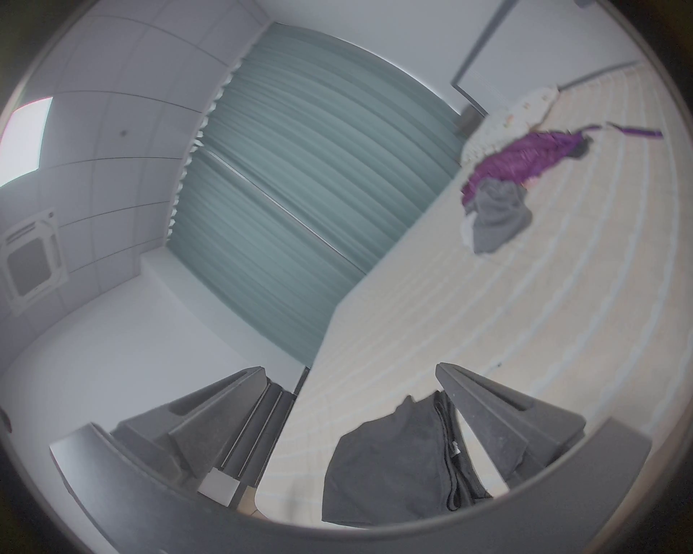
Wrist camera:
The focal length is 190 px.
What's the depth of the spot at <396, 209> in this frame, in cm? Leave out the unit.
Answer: 155.4
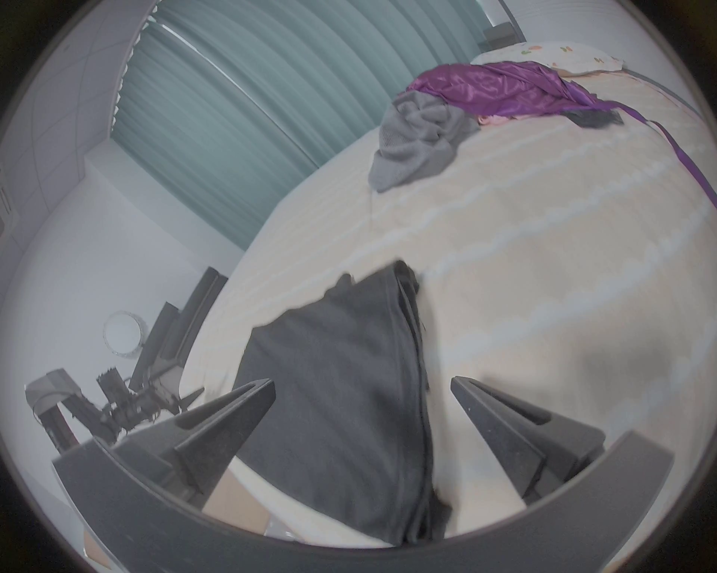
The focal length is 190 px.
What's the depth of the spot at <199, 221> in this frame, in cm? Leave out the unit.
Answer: 193.3
